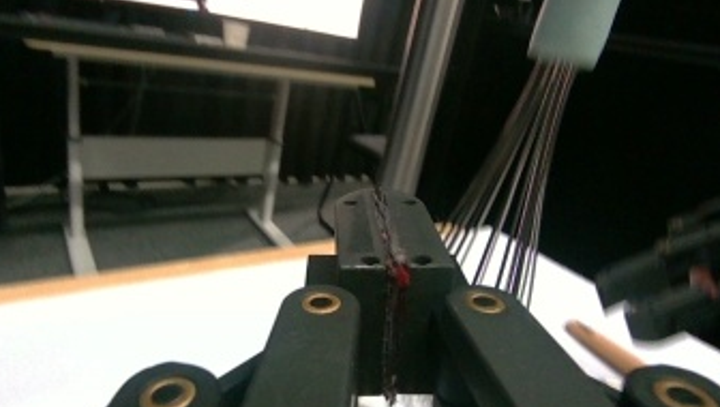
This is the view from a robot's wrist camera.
(1) Which object has the greater depth, the surface at <20, 198> or the thin wooden stick at pixel <605, 348>?
Solution: the surface at <20, 198>
(2) For this photo, is the surface at <204, 290> or the surface at <658, 273> closer to the camera?
Solution: the surface at <658, 273>
(3) Distance of the surface at <52, 273> from camera < 71in?
Solution: yes
(4) how far away is the thin wooden stick at pixel <605, 348> from the surface at <187, 16>
Solution: 61.5in
(5) Could you estimate how far the surface at <243, 281> is from the camera?
Solution: 19.2in
(6) Quick one: depth of the surface at <331, 292>?
Solution: 3.0in
